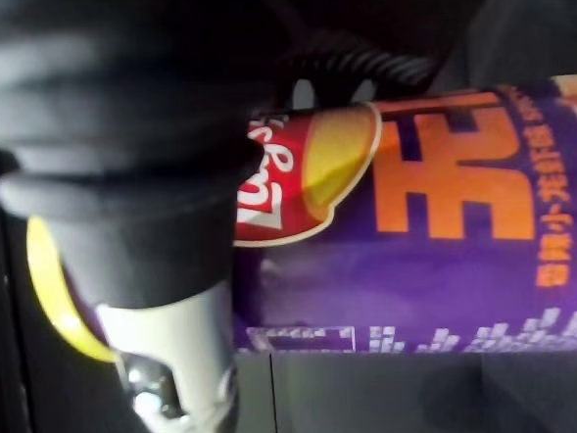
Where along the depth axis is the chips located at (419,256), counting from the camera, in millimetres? The depth is 69 mm.
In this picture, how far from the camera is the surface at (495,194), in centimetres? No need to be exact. Its depth is about 7 cm.
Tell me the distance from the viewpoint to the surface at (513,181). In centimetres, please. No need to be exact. About 7 cm from the camera.
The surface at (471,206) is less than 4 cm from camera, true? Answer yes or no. no
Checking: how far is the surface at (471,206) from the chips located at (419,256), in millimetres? Estimated: 16 mm.
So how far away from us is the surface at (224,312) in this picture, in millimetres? 66 mm or so.
